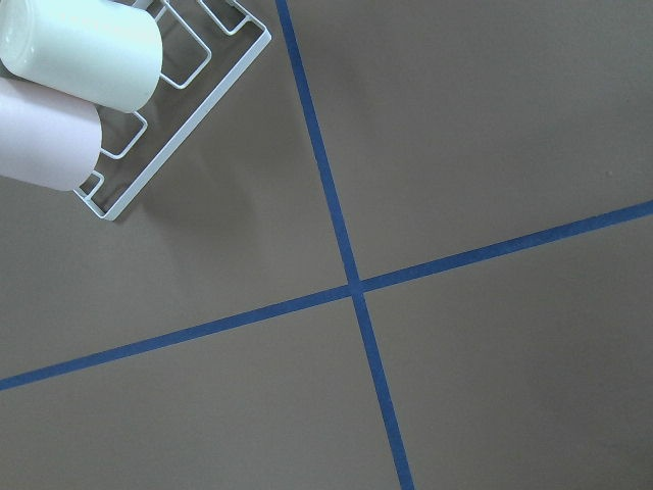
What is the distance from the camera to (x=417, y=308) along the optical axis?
371 mm

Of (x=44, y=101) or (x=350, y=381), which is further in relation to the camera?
(x=350, y=381)

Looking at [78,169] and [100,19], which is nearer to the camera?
[100,19]

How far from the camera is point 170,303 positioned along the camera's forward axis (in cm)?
41.7

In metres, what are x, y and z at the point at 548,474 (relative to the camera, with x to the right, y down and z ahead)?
(0.158, 0.161, 0.337)

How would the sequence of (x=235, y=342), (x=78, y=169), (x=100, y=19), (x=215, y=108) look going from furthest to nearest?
(x=215, y=108) → (x=235, y=342) → (x=78, y=169) → (x=100, y=19)

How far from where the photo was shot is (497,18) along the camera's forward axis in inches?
15.19

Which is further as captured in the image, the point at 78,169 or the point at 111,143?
the point at 111,143

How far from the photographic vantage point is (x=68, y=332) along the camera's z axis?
43.5cm

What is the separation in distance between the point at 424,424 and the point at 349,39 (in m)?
0.323

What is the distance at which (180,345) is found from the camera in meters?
0.410

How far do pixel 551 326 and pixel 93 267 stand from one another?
1.289 feet

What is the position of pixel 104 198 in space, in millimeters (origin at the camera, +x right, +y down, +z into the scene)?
(-208, -46, 443)

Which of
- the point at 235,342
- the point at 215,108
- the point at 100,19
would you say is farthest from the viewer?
the point at 215,108

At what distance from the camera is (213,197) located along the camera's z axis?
420 millimetres

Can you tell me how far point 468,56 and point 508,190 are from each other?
0.381ft

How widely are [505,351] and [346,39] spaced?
0.949 feet

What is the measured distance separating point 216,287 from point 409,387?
180mm

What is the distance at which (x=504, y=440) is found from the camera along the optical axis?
0.346 meters

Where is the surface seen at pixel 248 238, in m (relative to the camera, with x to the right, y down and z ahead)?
(-0.068, -0.008, 0.408)

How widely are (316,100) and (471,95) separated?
0.129 meters

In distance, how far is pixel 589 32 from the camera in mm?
369

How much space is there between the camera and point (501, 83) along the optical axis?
37.9cm
